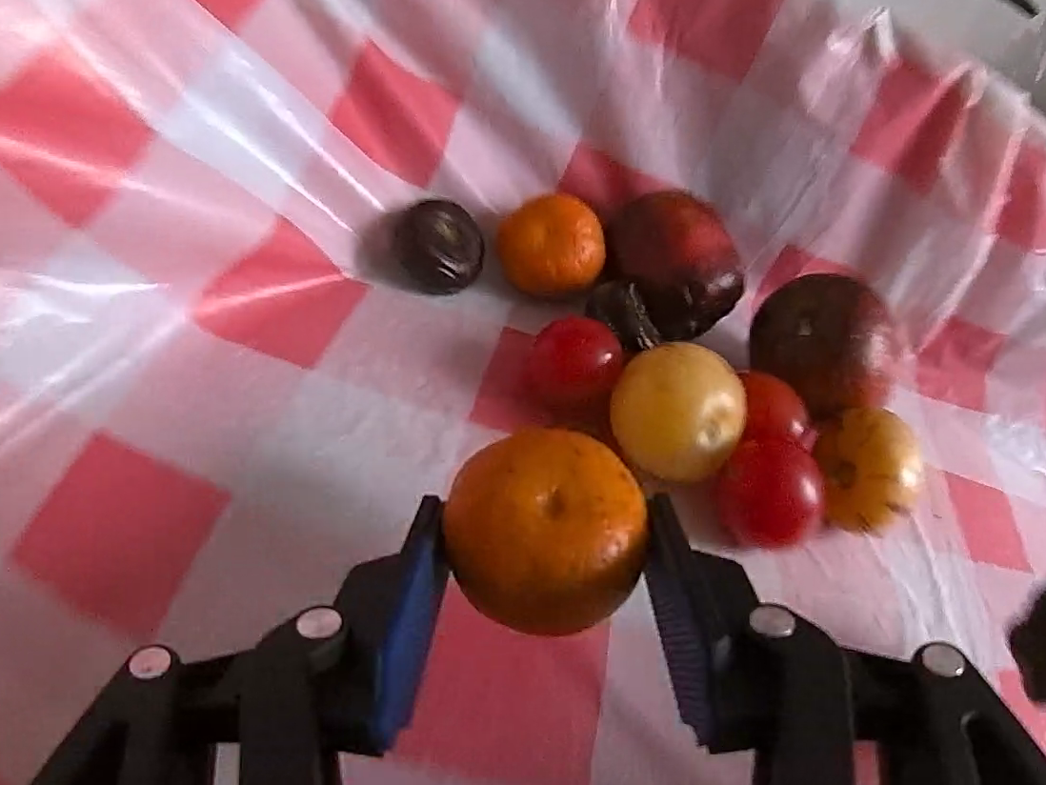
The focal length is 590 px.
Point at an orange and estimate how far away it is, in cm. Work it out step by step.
Pixel: (543, 513)
Endpoints: (444, 531), (646, 531)
Size in pixels = 646 - 444 = 202 px
Actual size ≈ 3.9 cm
Depth = focal length * actual size / size in pixels = 590 * 3.9 / 202 = 11.4 cm
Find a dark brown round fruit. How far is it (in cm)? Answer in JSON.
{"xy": [824, 332], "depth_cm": 20.4}
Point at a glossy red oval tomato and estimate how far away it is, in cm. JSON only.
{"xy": [771, 499], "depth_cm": 17.2}
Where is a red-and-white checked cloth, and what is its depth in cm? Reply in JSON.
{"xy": [114, 388], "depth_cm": 15.7}
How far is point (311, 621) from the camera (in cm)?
7.5
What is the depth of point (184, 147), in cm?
16.3
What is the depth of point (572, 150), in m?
0.26
